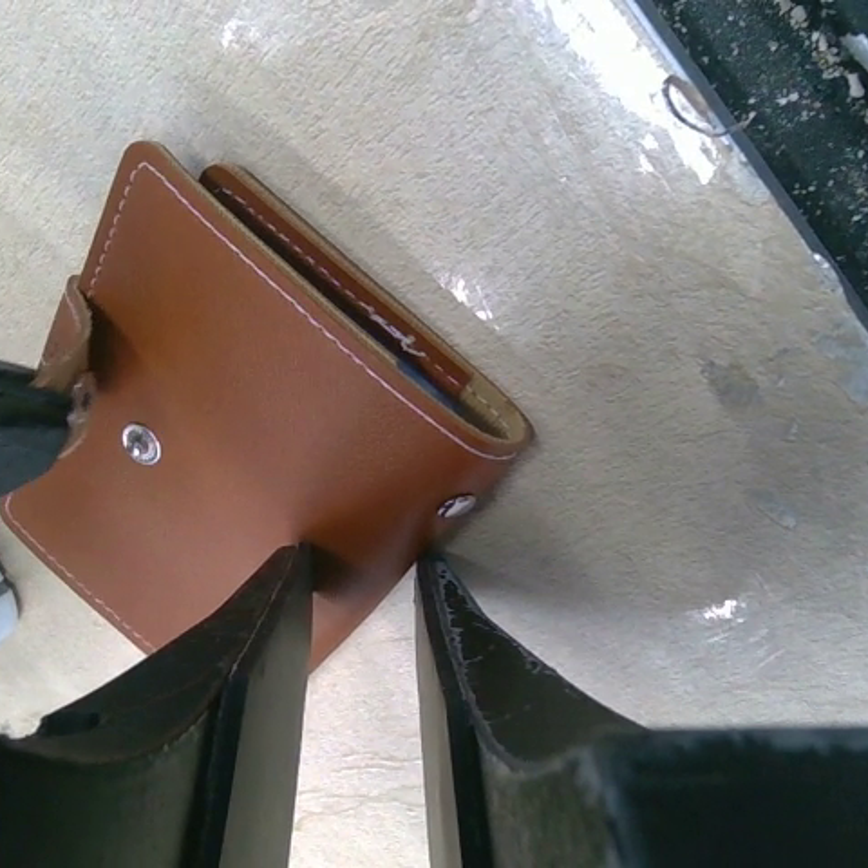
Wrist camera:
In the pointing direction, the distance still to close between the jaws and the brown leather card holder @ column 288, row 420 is 10 mm.
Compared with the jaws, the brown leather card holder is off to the left.
